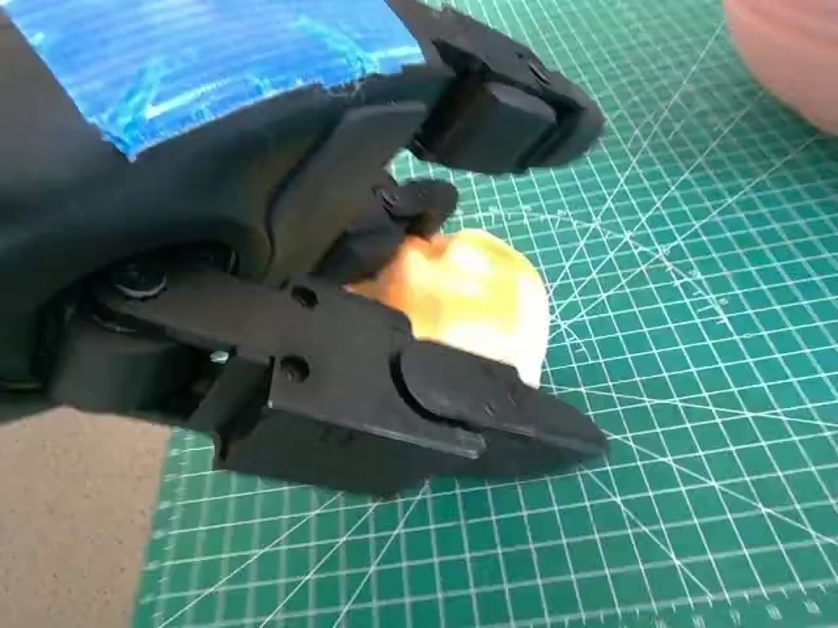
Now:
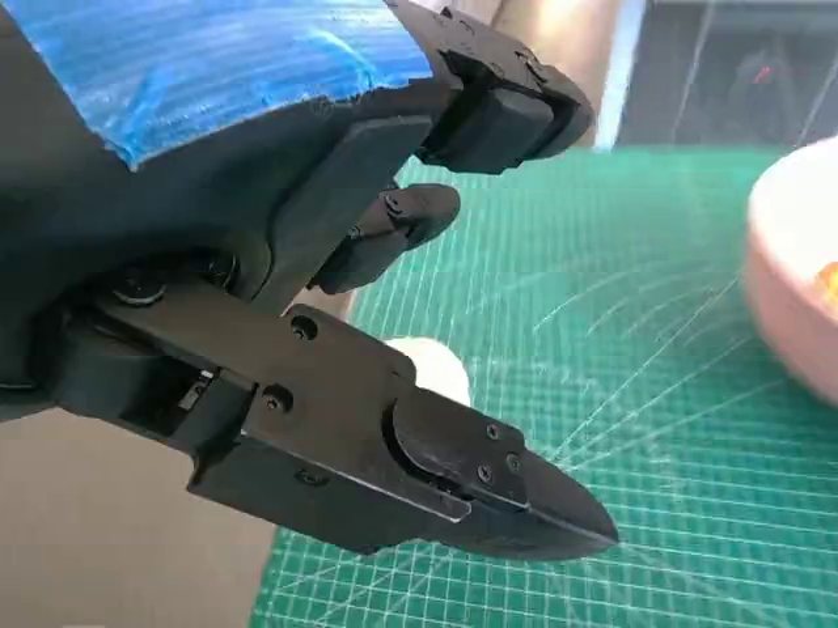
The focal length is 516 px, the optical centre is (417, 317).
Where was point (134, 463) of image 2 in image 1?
out of view
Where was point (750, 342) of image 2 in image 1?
[747, 117]
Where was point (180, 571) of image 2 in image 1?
out of view
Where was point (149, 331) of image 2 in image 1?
on the gripper
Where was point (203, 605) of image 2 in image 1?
out of view
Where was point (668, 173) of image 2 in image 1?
out of view
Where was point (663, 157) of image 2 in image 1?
out of view
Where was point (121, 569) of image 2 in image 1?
out of view
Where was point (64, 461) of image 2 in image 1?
out of view
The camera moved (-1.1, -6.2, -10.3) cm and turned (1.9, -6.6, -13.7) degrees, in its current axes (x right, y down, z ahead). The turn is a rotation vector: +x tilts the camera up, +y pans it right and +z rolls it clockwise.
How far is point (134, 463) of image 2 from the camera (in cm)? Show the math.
Match in image 1: out of view, so can't triangulate
Depth by eye ~ 31.8 cm
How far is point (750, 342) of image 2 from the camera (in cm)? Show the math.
Match in image 1: (747, 117)
Lens distortion: small
Without the rotation = (747, 117) rotated by (-1.9, 6.6, 13.7) degrees = (874, 217)
Disparity in y = 217 - 342 = -125 px
Pixels from centre = 217 - 317 = -100 px
Depth = (focal length * move down - pixels from centre * move ahead) / disparity = (516 * (-6.2) - (-100) * (-10.3)) / (-125) = (-3199.2 - 1030) / (-125) = -4229.2 / (-125) = 33.8 cm
